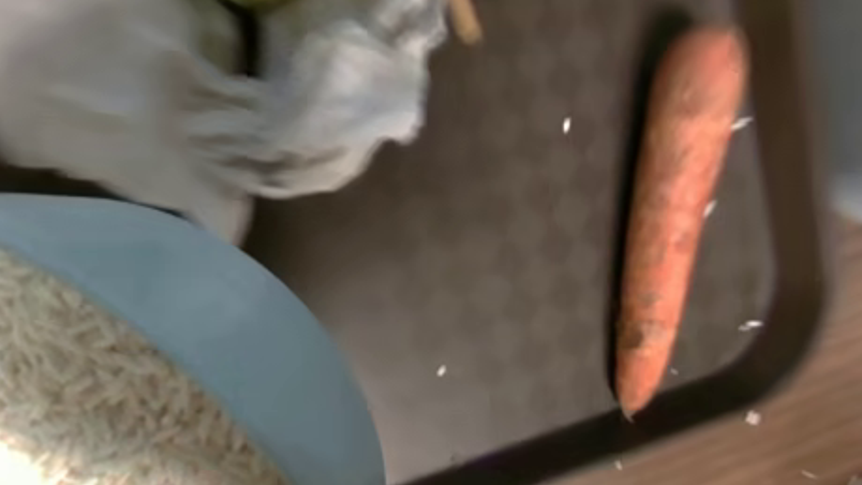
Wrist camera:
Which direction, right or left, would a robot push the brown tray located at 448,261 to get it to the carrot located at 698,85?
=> right
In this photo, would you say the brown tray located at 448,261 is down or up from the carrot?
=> down
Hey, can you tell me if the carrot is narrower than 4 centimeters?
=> yep
